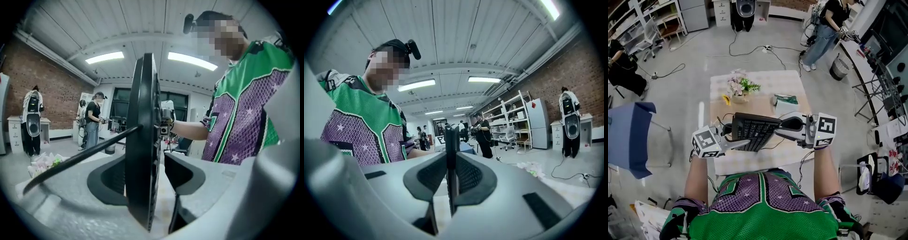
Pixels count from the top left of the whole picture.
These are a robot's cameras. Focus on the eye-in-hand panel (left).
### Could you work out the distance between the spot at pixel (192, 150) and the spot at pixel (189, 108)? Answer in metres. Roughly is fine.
1.71 m

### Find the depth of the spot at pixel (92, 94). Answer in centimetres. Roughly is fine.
298 cm

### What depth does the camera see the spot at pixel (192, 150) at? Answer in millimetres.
2217 mm

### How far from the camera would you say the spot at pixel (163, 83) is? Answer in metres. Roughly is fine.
2.76 m

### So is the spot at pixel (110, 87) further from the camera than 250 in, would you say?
no

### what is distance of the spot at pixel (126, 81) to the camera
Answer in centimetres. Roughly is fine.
281 cm

